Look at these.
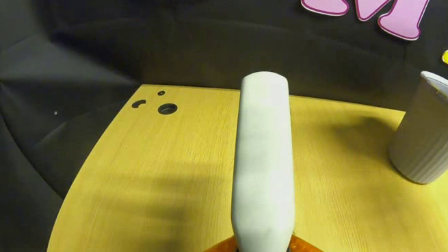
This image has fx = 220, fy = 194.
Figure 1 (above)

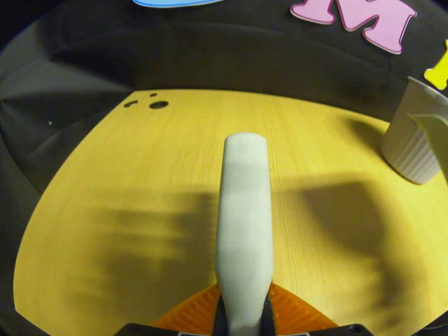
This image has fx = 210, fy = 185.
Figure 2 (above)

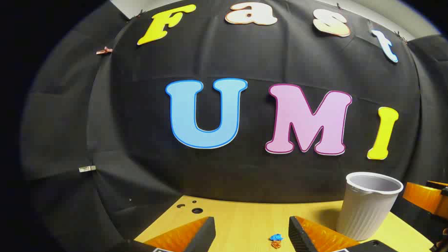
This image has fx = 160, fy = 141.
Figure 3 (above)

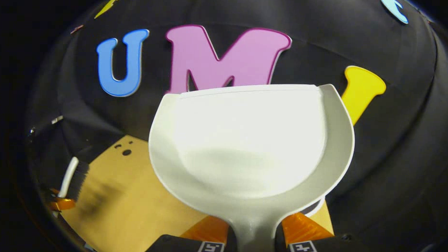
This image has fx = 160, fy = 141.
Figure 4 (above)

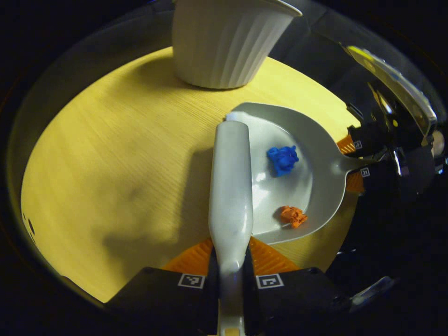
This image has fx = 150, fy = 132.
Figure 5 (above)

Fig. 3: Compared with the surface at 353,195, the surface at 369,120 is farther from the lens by 0.16m.
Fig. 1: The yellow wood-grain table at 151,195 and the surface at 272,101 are 0.33m apart.
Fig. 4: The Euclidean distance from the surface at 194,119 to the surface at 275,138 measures 0.10m.
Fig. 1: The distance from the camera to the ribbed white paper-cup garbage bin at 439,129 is 0.29m.
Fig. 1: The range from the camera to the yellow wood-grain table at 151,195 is 0.37m.
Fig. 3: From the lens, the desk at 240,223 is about 0.49m away.
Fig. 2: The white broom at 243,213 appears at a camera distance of 0.11m.
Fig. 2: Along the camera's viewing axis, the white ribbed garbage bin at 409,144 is 0.31m out.
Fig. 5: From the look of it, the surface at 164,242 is 0.14m from the camera.
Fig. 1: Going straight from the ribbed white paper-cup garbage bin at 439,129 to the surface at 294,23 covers 0.44m.
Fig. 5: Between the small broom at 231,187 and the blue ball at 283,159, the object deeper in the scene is the blue ball.
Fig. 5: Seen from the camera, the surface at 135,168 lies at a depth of 0.16m.
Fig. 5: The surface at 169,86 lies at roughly 0.21m from the camera.
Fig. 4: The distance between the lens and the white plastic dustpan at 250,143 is 0.16m.
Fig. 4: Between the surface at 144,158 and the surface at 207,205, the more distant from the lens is the surface at 144,158.
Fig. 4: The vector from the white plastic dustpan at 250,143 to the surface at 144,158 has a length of 0.62m.
